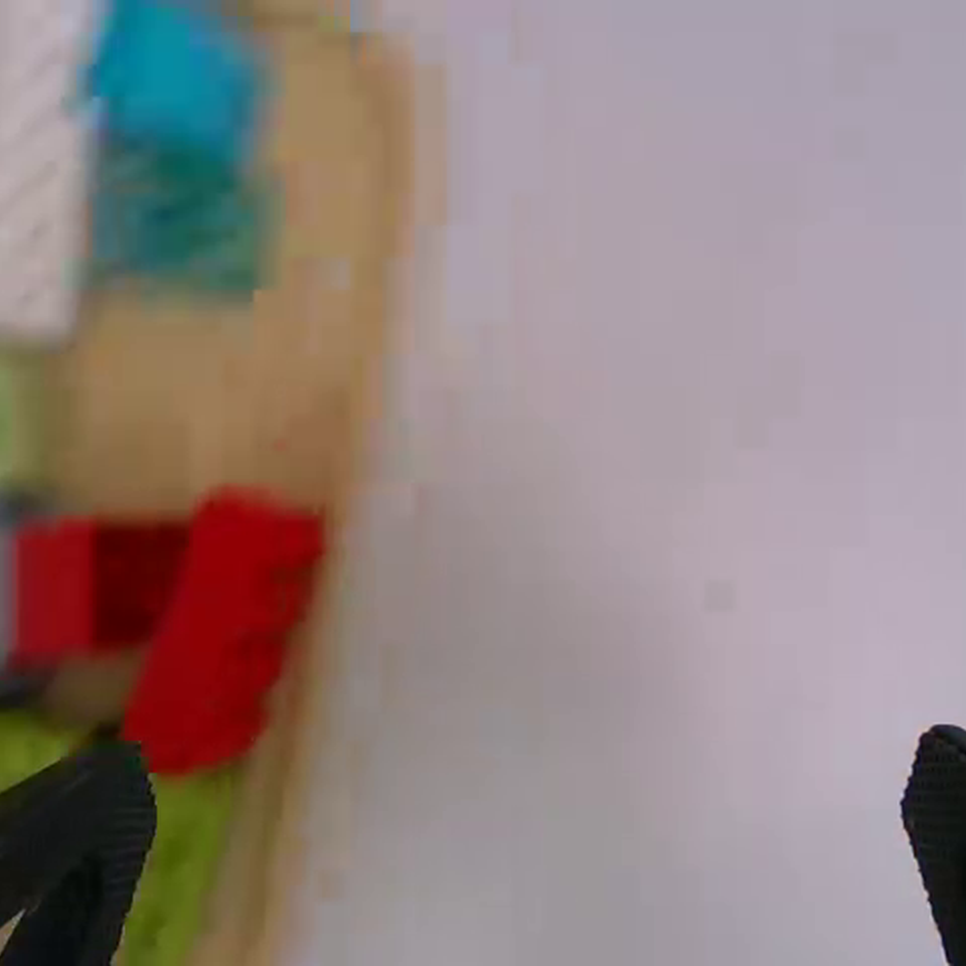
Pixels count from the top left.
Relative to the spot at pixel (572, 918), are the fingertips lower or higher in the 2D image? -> Higher.
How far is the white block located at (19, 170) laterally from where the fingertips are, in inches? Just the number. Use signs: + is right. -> -5
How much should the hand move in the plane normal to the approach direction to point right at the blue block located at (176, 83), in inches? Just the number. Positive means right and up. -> [-4, 3]
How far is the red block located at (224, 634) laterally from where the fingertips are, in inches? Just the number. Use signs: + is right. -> -3
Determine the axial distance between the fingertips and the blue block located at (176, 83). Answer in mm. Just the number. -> 153
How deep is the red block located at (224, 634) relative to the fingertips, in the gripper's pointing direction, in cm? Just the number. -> 8
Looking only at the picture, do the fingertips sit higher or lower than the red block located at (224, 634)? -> Lower.
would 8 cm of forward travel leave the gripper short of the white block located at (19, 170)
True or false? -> True.
